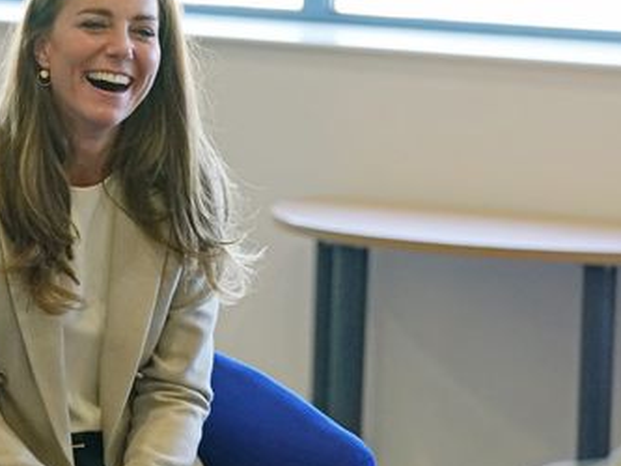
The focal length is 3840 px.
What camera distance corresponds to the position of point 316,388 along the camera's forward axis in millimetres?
7446

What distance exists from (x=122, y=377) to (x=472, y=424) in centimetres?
255

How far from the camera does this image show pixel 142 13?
17.5 ft

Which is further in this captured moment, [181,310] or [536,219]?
[536,219]

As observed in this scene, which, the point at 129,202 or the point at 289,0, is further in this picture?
the point at 289,0

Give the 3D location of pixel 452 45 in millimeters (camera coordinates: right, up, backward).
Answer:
(285, 377, -7736)

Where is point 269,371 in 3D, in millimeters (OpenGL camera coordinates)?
(-85, -289, -8003)

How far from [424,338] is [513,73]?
0.60 meters

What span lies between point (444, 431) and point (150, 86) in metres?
2.57

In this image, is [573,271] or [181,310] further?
[573,271]

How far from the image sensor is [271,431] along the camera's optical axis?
537 centimetres

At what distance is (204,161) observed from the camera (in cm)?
548

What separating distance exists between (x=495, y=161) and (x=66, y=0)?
2.40 m

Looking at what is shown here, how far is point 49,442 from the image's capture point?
520 centimetres

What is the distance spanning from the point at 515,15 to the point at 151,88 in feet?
8.76

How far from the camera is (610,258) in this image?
267 inches

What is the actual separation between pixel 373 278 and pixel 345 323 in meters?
0.51

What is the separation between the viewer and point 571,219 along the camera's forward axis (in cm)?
747

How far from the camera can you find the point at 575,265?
24.9ft

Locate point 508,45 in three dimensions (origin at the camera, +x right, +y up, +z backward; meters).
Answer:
(0.40, 0.38, -7.81)

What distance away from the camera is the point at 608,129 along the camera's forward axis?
24.5 feet
